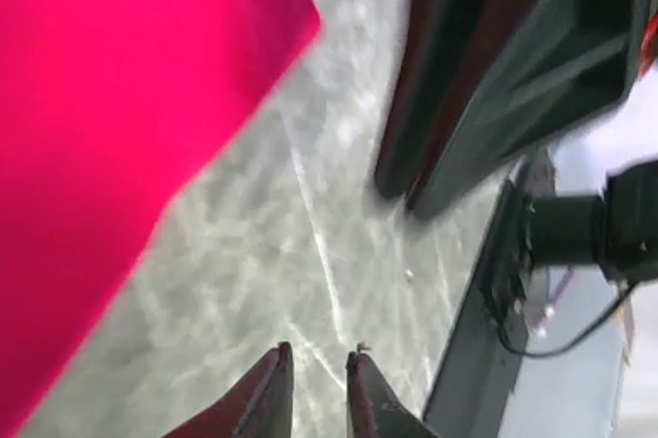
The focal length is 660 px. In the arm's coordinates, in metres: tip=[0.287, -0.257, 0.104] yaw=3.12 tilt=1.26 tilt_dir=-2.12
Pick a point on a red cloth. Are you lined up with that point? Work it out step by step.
Red cloth: pixel (36, 49)
Where the gripper would land if lowered straight down: (62, 356)
Error right in the picture ~ -0.026 m
Error up in the picture ~ 0.082 m
Picture right, in the arm's axes = (cos(yaw), sin(yaw)) = (cos(3.12), sin(3.12)) = (-1.000, 0.022)
Picture up, in the arm's axes = (-sin(yaw), cos(yaw)) = (-0.022, -1.000)
Move = error right * picture right + error up * picture up = -0.026 * (-1.000, 0.022) + 0.082 * (-0.022, -1.000) = (0.024, -0.083) m
Target = tip + move = (0.287, -0.257) + (0.024, -0.083) = (0.311, -0.340) m
Length of the move = sqrt(0.024**2 + (-0.083)**2) = 0.086 m
Lined up (within 0.02 m)? 0.086 >= 0.02, so no
